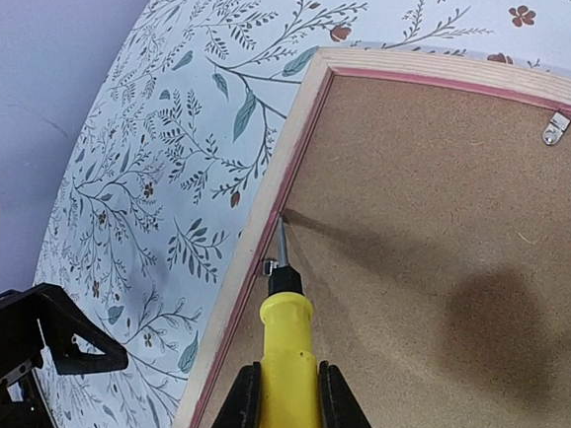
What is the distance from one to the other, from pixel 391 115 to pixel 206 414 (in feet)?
0.651

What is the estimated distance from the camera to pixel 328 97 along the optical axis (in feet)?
0.583

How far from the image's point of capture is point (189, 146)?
258mm

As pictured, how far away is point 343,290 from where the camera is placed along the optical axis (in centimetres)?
15.0

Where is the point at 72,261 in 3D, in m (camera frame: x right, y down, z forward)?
(-0.260, 0.059, 0.353)

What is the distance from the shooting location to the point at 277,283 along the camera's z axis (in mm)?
122

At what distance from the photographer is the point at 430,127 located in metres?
0.142

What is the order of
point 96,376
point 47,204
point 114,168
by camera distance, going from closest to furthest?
point 96,376 < point 114,168 < point 47,204

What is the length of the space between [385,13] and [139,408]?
1.145 feet

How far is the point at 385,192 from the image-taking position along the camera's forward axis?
0.486 feet

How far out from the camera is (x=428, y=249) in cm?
13.2

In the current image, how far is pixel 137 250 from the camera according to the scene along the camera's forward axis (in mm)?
270

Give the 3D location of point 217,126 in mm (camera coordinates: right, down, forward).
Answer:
(-51, -65, 244)

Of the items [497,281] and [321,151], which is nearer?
[497,281]

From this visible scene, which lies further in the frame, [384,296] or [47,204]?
[47,204]

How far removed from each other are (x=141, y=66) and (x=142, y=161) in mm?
148

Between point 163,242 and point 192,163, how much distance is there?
65mm

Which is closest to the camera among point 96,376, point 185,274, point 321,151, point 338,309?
point 338,309

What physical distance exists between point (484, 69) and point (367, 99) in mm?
62

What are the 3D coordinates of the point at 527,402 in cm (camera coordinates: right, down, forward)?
(9.4, 7.4, 9.3)

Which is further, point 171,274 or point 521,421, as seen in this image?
point 171,274

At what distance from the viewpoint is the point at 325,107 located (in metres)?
0.177

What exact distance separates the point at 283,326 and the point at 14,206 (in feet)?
1.850
